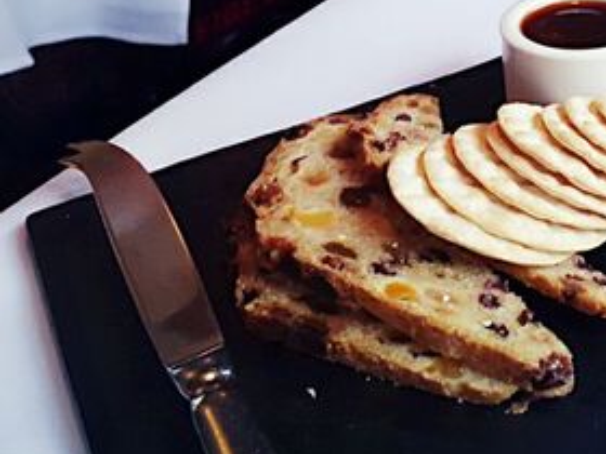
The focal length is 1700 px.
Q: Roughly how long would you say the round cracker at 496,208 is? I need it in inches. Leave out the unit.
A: 2.6
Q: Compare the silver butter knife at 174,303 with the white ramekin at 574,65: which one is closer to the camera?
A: silver butter knife
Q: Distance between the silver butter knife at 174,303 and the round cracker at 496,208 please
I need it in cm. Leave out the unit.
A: 11.6
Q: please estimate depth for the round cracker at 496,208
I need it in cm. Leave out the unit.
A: 60.2
